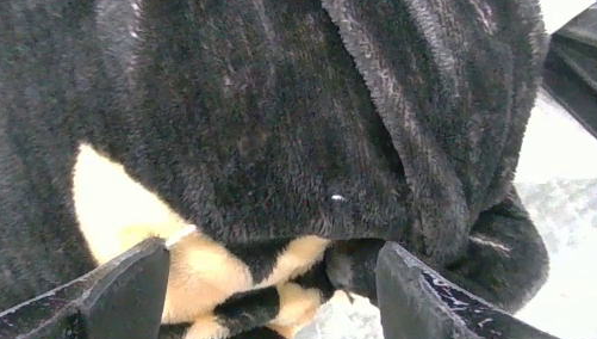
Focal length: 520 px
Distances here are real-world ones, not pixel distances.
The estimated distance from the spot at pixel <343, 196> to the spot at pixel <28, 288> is 9.4 cm.
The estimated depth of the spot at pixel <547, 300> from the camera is 40.1 cm.
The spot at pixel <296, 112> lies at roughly 14.9 cm from the camera.
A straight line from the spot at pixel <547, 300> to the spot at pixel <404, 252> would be 33.1 cm long.
